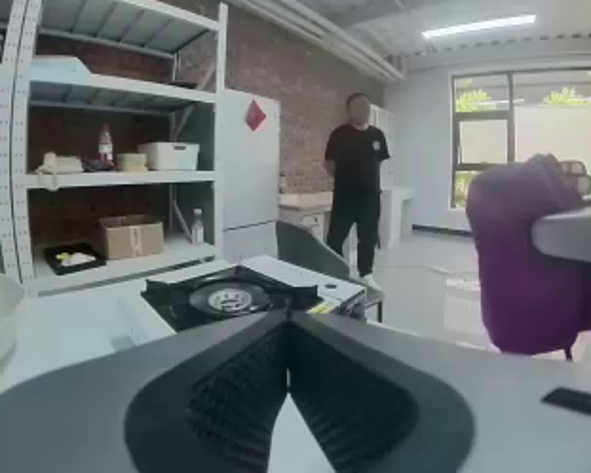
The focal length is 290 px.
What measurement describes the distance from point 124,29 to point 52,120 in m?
0.690

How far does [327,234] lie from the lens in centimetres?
241.7

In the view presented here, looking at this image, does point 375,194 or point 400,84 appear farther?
point 400,84

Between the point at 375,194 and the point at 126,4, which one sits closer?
the point at 126,4

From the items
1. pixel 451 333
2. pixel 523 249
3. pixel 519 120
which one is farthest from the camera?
pixel 519 120

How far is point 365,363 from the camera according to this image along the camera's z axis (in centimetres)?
7.8

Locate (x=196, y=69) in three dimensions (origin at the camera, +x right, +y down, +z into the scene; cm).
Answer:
(-77.5, -128.6, 190.5)

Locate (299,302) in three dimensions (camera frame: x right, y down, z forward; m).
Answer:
(0.006, 0.103, 0.449)

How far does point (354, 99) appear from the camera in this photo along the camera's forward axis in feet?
6.530

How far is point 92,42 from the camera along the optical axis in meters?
1.269

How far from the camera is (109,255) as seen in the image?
1212 mm

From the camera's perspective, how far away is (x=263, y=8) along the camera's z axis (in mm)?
2007

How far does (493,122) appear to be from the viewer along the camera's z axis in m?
3.876

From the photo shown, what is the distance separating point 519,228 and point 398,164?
193.26 inches

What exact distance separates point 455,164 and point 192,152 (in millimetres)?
4343

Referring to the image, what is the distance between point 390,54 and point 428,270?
11.258 feet

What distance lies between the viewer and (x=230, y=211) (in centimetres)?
171.8

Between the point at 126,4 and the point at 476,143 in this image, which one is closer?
the point at 126,4

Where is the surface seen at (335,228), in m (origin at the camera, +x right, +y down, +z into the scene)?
(0.324, -0.057, 2.338)

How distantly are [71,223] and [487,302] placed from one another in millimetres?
1986

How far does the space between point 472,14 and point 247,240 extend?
3.804m

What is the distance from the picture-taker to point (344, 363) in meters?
0.087

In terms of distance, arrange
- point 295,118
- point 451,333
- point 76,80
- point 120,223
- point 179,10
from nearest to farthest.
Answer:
point 76,80 < point 179,10 < point 120,223 < point 451,333 < point 295,118
